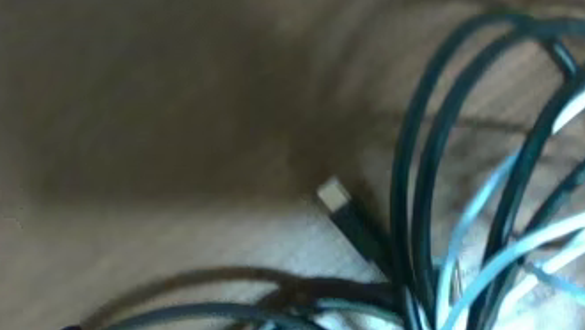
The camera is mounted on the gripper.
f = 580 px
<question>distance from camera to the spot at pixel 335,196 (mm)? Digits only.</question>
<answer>181</answer>
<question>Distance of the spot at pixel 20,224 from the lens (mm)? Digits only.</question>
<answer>182</answer>
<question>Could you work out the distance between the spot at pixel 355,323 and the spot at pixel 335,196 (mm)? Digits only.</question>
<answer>41</answer>
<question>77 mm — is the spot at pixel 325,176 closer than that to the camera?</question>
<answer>No</answer>
